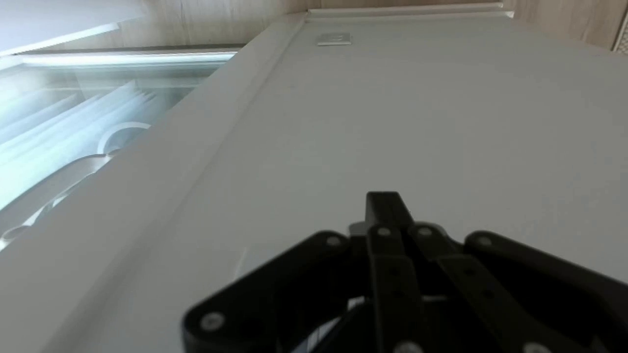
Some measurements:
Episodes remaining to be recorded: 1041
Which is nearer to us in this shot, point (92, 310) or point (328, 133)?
point (92, 310)
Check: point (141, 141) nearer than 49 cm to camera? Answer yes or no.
Yes.
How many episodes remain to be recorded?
1041 episodes
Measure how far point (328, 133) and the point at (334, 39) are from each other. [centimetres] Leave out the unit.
48.7
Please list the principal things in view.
Black gripper, white panel, clear glass-like panel, wood-grain surface
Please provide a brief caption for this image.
Black gripper before a plain white panel
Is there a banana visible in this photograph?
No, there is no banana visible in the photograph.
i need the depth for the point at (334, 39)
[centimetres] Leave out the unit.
78.0
